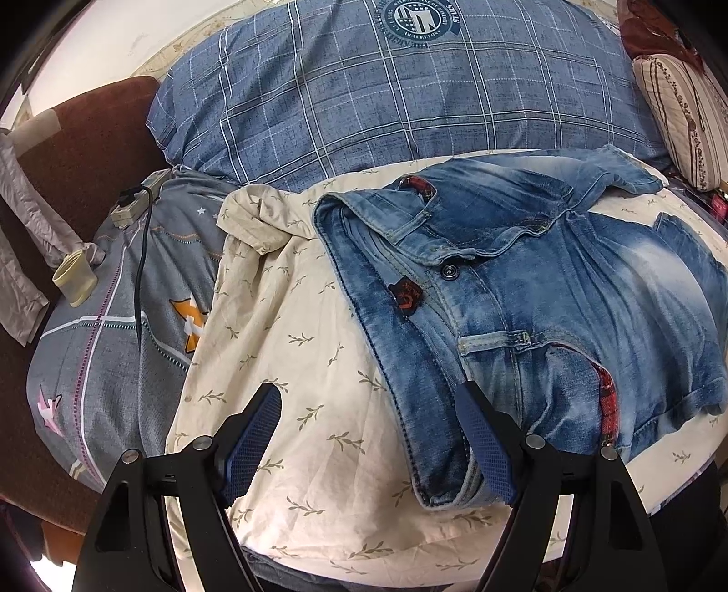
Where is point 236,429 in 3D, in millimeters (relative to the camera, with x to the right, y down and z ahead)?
(-41, 41, 78)

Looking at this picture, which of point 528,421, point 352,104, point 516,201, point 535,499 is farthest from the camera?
point 352,104

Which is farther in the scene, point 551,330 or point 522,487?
point 551,330

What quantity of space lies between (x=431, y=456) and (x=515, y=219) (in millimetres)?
275

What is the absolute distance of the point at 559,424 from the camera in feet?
0.498

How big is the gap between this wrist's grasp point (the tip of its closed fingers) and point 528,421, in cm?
13.2

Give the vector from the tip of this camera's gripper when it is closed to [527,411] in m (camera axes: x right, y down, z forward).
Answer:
(0.118, 0.043, 0.036)

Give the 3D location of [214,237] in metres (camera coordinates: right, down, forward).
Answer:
(-0.285, -0.126, 0.479)

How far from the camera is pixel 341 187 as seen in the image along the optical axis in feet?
1.469

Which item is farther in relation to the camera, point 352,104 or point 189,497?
point 352,104

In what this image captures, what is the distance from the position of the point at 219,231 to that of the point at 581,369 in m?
0.589

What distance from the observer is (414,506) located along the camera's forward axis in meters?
0.164

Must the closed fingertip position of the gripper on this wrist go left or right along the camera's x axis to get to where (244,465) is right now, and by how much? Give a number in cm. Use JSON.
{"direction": "left", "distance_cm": 3.7}

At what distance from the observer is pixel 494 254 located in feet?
0.854

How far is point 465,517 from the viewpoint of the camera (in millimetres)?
149

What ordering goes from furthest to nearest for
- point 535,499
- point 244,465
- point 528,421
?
1. point 528,421
2. point 244,465
3. point 535,499

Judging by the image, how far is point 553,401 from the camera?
0.162 metres

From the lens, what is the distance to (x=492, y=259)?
0.260m

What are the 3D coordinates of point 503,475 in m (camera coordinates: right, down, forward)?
(0.041, 0.050, 0.064)

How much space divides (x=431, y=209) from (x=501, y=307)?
0.155m

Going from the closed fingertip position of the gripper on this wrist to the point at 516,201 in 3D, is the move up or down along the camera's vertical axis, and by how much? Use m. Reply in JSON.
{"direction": "up", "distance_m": 0.160}

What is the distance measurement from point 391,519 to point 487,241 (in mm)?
277

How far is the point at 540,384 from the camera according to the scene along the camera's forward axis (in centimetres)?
17.4

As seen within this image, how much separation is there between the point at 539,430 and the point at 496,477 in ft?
0.417

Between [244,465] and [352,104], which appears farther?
[352,104]

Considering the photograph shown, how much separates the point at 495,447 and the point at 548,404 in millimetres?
132

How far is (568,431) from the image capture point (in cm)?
14.6
